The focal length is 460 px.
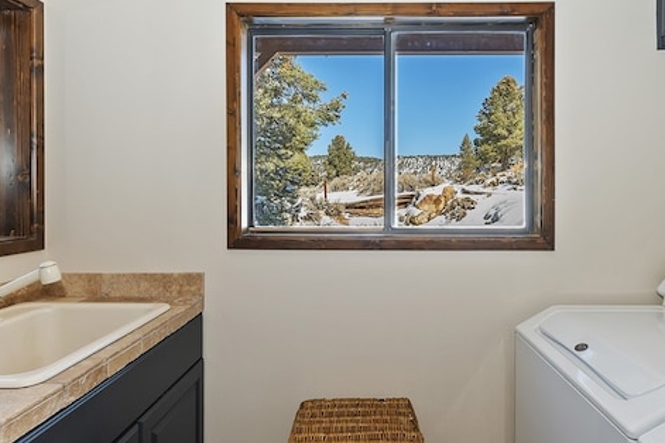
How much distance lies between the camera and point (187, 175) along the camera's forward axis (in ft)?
6.40

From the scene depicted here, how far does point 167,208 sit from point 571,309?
5.47 feet

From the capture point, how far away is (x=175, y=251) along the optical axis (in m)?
1.97

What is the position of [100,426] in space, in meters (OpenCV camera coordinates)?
(-0.60, 0.53, 1.28)

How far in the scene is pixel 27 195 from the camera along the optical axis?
6.32 ft

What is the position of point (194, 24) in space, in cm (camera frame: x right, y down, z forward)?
(-56, -81, 192)

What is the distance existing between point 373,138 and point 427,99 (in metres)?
0.30

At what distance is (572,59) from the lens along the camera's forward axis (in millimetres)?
1786

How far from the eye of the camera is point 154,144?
196cm

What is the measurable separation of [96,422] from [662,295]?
77.3 inches

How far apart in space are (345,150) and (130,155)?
89 cm

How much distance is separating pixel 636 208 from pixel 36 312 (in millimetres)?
2345

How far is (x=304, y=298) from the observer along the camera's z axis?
1.93m

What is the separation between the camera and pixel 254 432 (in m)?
1.98

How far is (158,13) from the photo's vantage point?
75.9 inches

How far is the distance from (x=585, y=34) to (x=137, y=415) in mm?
2115

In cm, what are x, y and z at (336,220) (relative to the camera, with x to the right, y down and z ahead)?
(2, -1, 208)

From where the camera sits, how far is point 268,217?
2107mm
